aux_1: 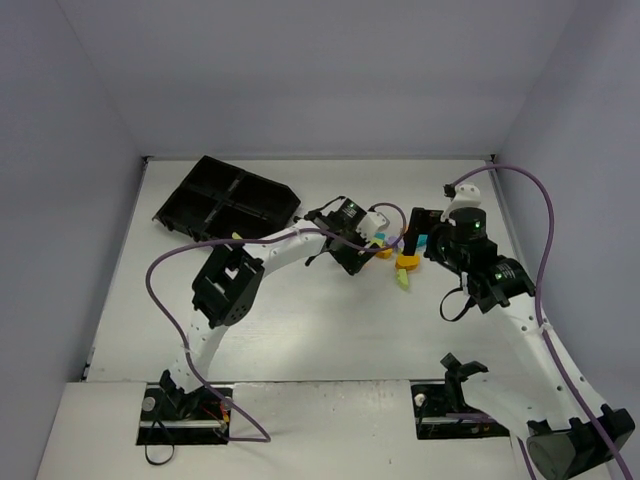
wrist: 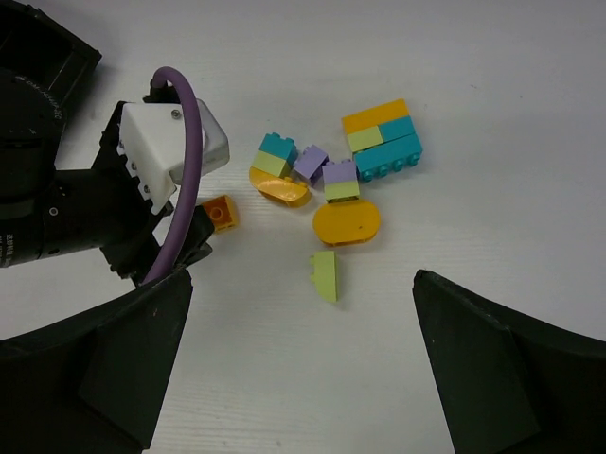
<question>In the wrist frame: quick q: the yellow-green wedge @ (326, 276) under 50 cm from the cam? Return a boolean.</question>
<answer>true</answer>
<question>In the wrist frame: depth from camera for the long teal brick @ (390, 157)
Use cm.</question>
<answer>35.3 cm or so.</answer>
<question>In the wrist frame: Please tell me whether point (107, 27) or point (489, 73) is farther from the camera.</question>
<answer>Farther: point (107, 27)</answer>
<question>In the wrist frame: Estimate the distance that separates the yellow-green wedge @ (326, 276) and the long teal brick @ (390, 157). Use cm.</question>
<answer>About 12.8 cm apart.</answer>
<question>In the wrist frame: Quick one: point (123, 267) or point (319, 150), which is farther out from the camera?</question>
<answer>It would be point (319, 150).</answer>
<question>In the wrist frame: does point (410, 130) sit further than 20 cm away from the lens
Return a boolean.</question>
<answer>true</answer>
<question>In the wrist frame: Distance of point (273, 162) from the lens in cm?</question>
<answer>Approximately 37.1 cm.</answer>
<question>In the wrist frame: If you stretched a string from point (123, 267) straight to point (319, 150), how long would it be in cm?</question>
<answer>20.5 cm</answer>
